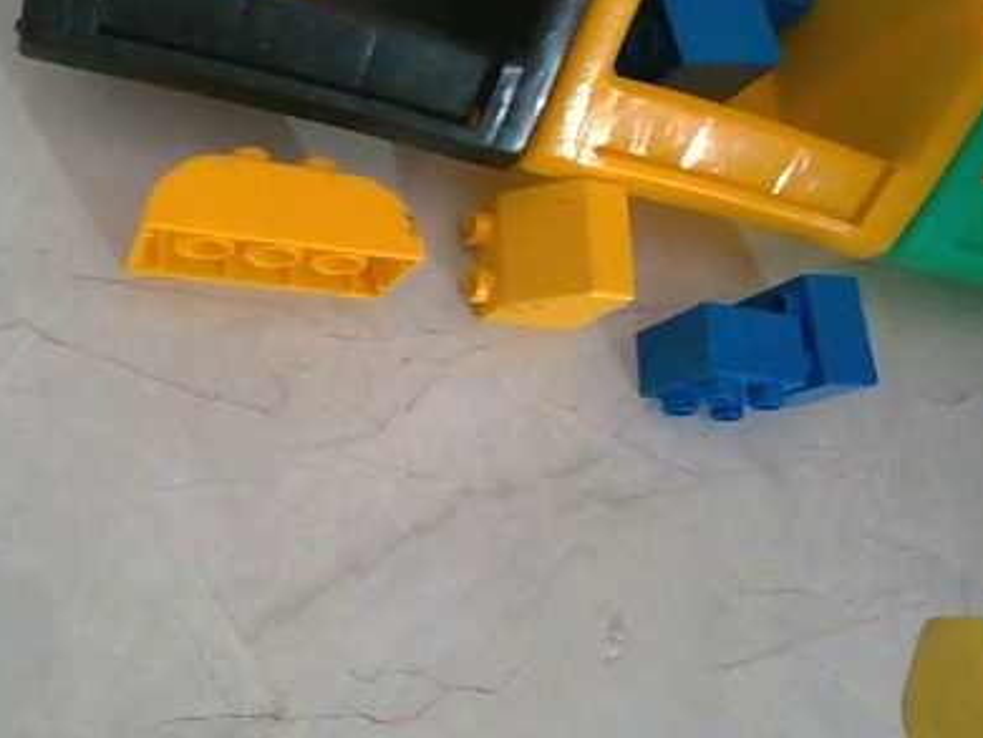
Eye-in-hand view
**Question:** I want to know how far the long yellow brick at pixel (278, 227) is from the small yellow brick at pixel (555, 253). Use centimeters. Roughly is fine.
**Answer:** 7 centimeters

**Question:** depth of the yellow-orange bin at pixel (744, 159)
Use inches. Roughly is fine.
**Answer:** 10 inches

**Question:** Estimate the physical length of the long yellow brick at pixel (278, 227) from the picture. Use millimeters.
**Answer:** 61 millimeters

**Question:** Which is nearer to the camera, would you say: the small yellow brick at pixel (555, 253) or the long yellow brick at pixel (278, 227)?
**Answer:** the long yellow brick

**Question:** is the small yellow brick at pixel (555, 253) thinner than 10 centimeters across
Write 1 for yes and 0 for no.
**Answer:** 1

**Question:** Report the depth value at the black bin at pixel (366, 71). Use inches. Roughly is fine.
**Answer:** 9 inches

